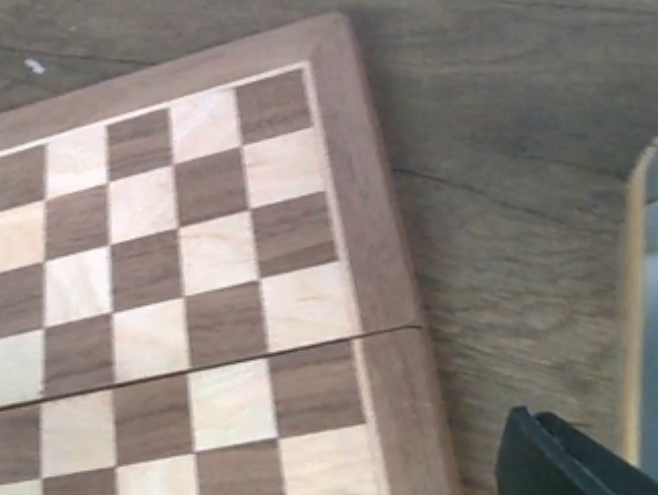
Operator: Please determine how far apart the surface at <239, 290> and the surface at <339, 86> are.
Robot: 9.3 cm
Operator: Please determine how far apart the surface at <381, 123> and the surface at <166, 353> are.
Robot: 13.3 cm
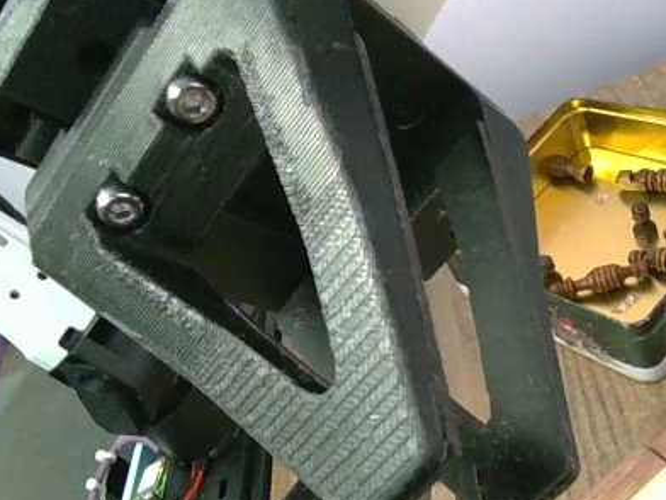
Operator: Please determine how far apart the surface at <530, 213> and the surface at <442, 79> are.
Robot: 3.2 cm
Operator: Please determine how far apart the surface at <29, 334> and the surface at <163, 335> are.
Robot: 34.5 cm
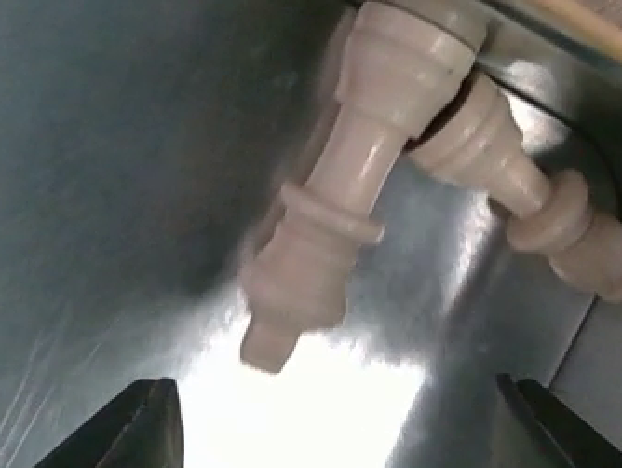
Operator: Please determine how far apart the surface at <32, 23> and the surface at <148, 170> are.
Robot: 2.8 cm
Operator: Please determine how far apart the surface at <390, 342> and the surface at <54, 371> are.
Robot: 5.5 cm
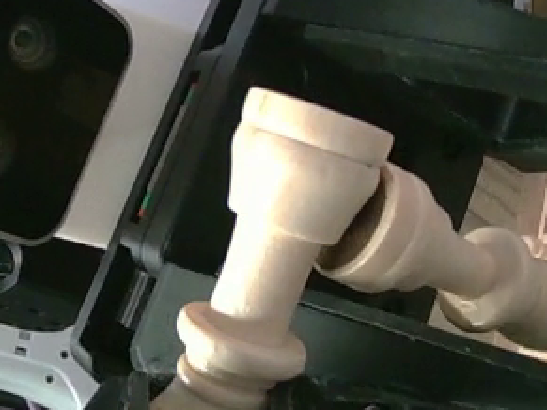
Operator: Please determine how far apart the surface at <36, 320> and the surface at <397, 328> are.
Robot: 20.7 cm
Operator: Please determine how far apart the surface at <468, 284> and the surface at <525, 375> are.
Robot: 1.5 cm
